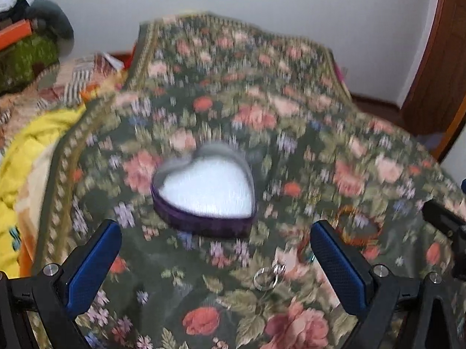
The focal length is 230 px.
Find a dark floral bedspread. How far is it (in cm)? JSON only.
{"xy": [178, 322], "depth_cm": 13.7}
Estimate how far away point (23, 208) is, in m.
0.221
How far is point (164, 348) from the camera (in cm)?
12.1
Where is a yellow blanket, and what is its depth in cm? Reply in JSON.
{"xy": [47, 130], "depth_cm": 34.6}
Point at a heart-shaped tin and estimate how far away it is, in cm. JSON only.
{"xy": [203, 192], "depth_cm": 21.2}
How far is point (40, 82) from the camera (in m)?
0.784
